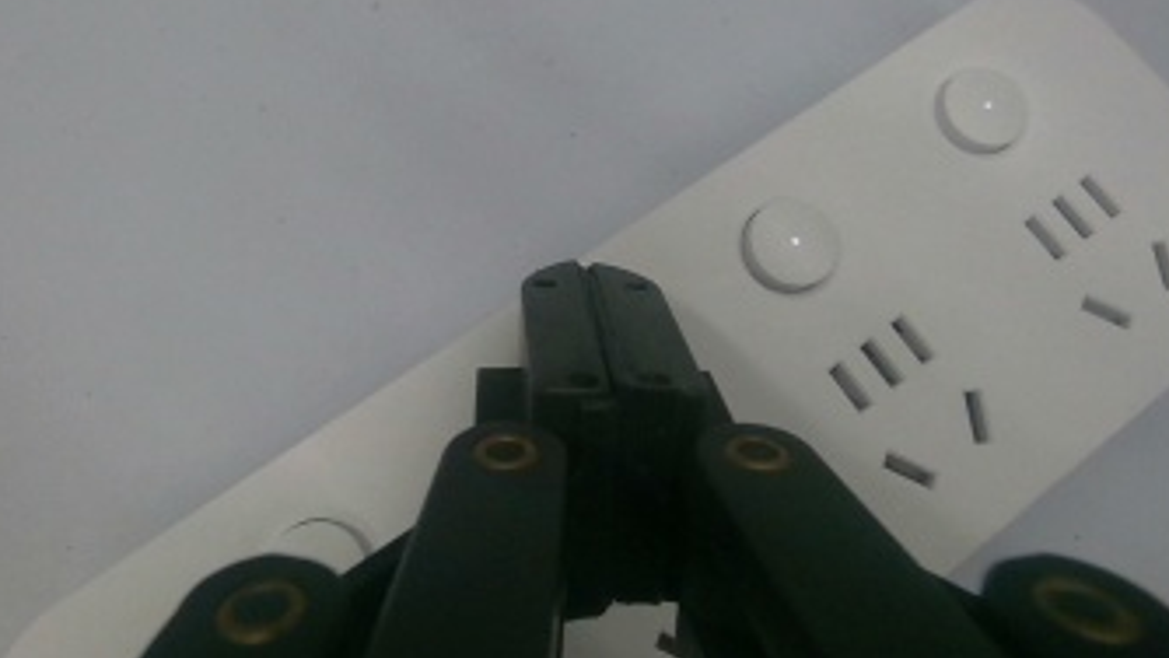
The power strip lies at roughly 12 centimetres from the camera.
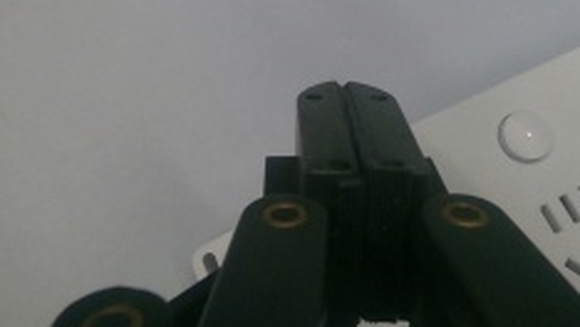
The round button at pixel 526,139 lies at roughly 15 centimetres from the camera.
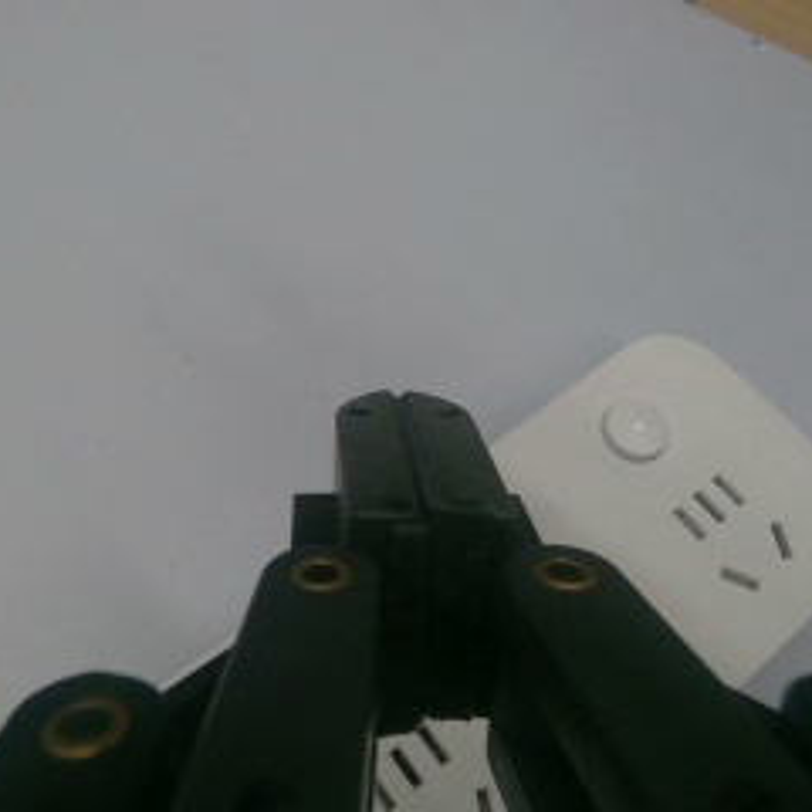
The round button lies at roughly 16 centimetres from the camera.
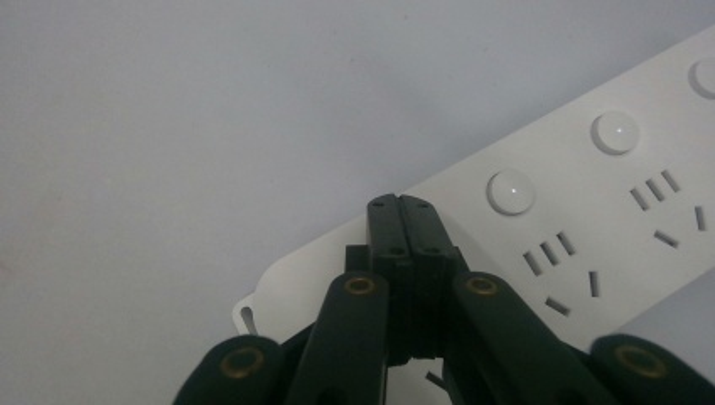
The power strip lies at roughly 11 centimetres from the camera.
